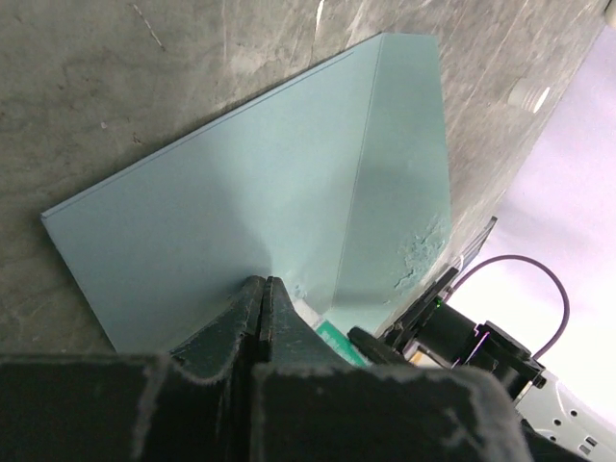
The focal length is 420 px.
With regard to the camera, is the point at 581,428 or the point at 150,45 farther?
the point at 581,428

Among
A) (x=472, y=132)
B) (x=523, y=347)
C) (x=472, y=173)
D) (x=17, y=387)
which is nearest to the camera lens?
(x=17, y=387)

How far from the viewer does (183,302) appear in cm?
12.0

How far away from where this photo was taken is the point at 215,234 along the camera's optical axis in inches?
4.53

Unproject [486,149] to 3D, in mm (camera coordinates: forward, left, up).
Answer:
(358, -149, 68)

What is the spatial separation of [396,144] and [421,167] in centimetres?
1.8

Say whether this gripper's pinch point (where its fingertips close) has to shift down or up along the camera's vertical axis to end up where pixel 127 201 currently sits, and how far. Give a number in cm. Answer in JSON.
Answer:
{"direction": "up", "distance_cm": 2.5}

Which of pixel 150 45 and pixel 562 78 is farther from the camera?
pixel 562 78

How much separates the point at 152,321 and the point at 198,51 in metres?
0.072

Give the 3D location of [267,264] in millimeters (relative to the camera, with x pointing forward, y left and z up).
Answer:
(150, 15, -12)

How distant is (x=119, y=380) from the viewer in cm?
3.2

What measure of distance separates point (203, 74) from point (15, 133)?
3.7 cm

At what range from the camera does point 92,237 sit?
0.081 m

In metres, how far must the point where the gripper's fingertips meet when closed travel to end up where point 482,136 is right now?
0.241

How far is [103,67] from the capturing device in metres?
0.067

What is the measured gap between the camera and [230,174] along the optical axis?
0.107m

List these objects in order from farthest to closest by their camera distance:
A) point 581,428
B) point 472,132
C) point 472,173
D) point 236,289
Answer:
point 581,428, point 472,173, point 472,132, point 236,289

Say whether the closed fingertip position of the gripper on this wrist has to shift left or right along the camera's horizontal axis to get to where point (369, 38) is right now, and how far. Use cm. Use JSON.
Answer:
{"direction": "right", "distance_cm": 3.4}

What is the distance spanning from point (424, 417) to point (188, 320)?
0.107 meters

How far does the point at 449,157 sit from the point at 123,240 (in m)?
0.236

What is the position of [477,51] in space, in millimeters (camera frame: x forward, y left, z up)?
(210, -84, 89)

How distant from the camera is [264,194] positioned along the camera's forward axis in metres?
0.125

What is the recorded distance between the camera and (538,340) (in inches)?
30.48

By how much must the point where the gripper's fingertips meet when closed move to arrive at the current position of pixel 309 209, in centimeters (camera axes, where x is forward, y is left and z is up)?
(0.6, -1.6, 2.6)

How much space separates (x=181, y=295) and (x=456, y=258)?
0.543 metres

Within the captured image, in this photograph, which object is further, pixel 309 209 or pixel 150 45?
pixel 309 209

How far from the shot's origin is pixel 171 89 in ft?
0.264
